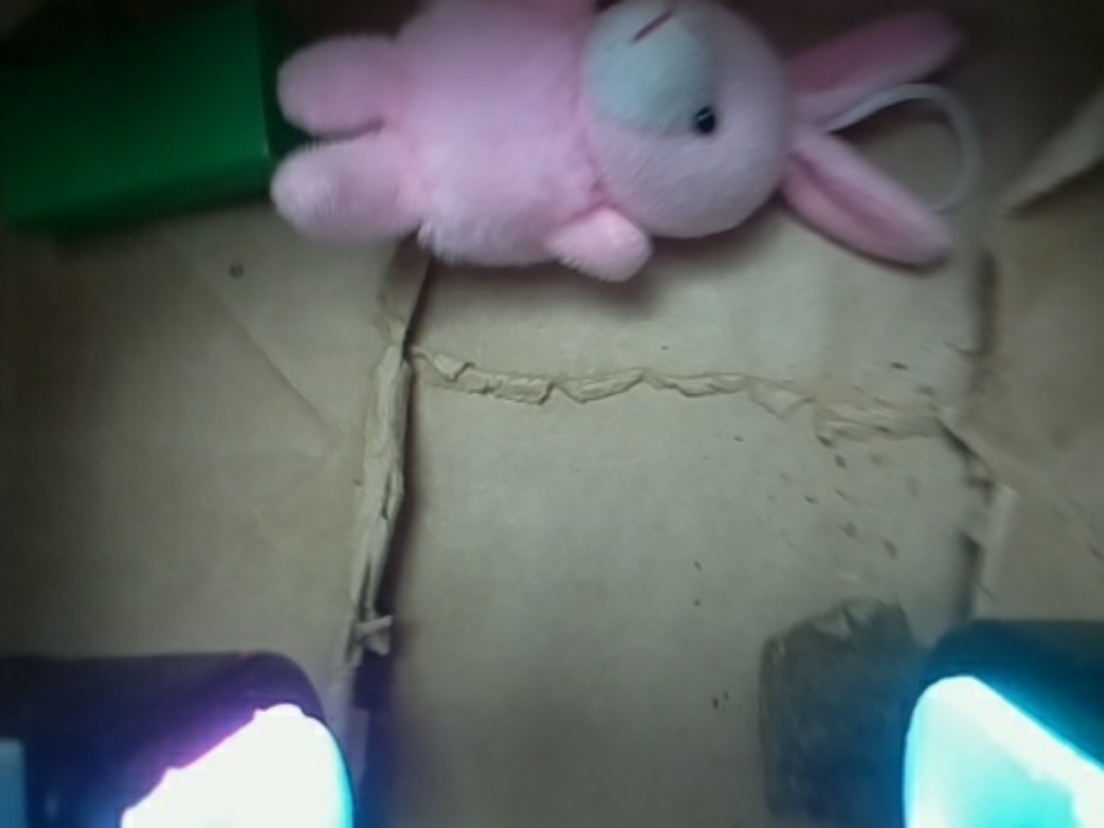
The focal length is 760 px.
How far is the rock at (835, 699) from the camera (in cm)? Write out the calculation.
Physical span ≈ 4.0 cm
Endpoints: (816, 819), (852, 600)
Apparent span = √((852 − 816)² + (819 − 600)²) = 222 px
Distance = focal length × physical span / apparent span = 760 × 4.0 / 222 = 13.7 cm
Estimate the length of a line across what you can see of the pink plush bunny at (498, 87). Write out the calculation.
Physical span ≈ 9.2 cm
Endpoints: (287, 65), (849, 124)
Apparent span = √((849 − 287)² + (124 − 65)²) = 565 px
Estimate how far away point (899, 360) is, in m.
0.14
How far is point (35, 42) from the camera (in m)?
0.14
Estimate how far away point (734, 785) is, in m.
0.14
